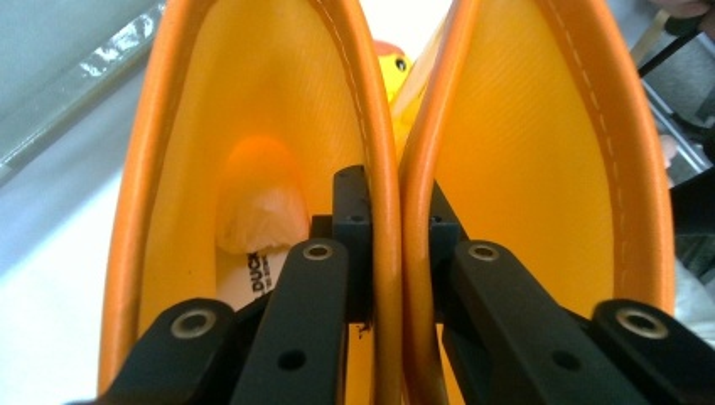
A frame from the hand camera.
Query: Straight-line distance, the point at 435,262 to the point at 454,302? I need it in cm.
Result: 1.2
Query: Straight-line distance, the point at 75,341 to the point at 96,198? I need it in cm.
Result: 8.7
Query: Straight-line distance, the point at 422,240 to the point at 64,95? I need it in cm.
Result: 26.0
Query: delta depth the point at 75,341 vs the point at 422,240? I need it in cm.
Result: 13.4
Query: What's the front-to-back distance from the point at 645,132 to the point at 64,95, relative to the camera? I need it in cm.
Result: 10.9
